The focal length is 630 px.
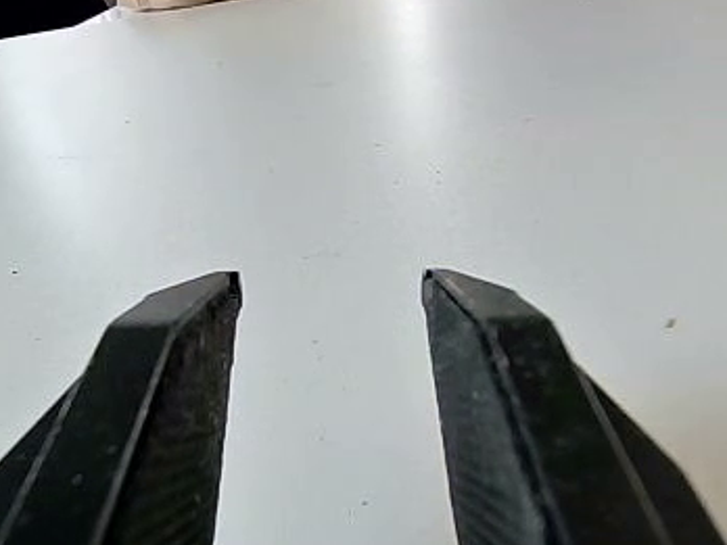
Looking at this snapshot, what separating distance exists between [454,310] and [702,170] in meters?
0.147

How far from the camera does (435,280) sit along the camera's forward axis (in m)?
0.100

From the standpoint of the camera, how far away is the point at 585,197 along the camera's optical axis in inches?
7.67

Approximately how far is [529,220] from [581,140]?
2.06 inches

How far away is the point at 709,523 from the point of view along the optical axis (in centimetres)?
6.1

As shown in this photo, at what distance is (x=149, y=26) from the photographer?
528 millimetres

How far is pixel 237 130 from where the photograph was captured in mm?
292

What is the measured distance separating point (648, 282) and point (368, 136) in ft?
0.441

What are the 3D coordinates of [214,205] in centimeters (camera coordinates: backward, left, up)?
(-23.3, 5.6, 2.5)

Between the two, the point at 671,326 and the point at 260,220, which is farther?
the point at 260,220

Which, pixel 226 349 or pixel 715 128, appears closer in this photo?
pixel 226 349

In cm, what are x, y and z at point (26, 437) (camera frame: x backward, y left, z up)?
(-6.0, 3.3, -1.6)

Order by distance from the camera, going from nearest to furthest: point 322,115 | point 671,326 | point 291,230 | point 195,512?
point 195,512 < point 671,326 < point 291,230 < point 322,115

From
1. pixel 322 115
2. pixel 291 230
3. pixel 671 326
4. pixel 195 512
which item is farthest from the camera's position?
pixel 322 115

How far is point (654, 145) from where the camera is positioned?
0.212 metres

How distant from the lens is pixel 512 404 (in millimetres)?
65

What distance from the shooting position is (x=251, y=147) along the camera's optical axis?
0.274 metres

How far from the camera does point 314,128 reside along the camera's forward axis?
27.7 cm

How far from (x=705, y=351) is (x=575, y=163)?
0.090 metres

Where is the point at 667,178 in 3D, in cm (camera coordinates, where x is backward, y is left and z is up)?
(-19.6, -8.9, 2.8)
